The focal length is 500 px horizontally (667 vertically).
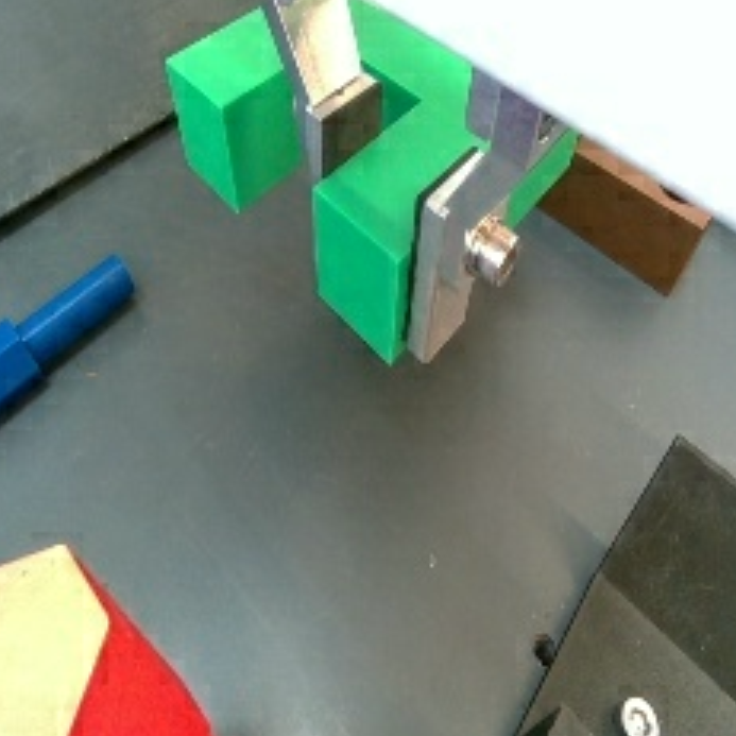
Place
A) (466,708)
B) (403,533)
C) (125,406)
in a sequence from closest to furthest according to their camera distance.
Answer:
(466,708)
(403,533)
(125,406)

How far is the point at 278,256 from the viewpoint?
0.236 metres

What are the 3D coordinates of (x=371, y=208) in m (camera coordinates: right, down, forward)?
(0.001, -0.033, 0.139)

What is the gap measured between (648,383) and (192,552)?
18.4cm

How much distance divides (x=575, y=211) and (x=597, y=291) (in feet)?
0.110

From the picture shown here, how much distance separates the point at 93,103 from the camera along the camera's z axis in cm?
25.7

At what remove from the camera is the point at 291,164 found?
7.74 inches

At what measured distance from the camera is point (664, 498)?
15.1 centimetres

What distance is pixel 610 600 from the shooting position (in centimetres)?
15.7

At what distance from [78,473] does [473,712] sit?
151mm

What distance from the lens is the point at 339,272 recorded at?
152 mm

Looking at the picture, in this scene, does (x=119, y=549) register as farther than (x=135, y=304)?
No

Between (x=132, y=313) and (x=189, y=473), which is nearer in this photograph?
(x=189, y=473)

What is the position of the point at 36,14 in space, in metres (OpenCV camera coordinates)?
(-0.163, -0.130, 0.241)

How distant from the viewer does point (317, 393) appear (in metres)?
0.200

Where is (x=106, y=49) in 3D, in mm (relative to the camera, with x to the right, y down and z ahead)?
(-138, -126, 259)

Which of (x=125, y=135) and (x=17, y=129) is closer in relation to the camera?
(x=17, y=129)

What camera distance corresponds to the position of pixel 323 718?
14.5cm

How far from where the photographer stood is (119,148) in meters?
0.275

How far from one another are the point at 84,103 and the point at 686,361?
30.1cm

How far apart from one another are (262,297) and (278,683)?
0.123 metres

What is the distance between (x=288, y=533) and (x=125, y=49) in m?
0.220

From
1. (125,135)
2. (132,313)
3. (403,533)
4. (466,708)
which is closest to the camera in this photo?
(466,708)
